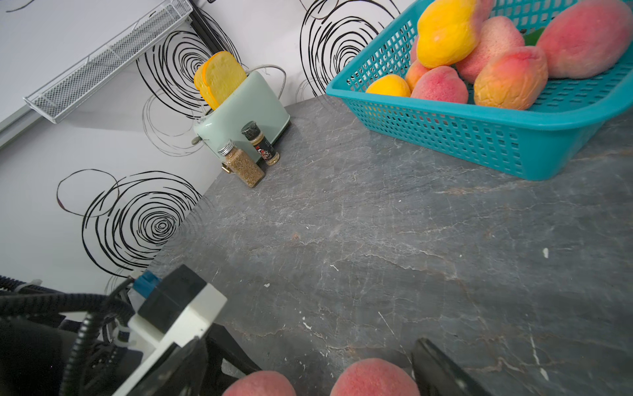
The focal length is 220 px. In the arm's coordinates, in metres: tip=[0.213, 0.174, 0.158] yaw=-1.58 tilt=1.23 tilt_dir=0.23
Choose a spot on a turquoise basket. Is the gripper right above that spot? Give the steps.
Turquoise basket: at (445, 137)
Where the gripper would land: (409, 361)
Offset right in the image: about 0.104 m
Offset up in the image: about 0.200 m
Image right, in the arm's axes = (cos(yaw), sin(yaw)) = (cos(-1.58), sin(-1.58)) = (-0.009, -1.000)
Image up, in the arm's axes = (-sin(yaw), cos(yaw)) = (1.000, -0.009)
Move = offset right * image right + offset up * image up = 0.104 * (-0.009, -1.000) + 0.200 * (1.000, -0.009) = (0.199, -0.106) m
Goal = tip + move = (0.213, 0.174) + (0.199, -0.106) = (0.412, 0.068) m
Distance to move = sqrt(0.199^2 + (-0.106)^2) = 0.225 m
Lined up (within 0.02 m)? 0.225 >= 0.02, so no
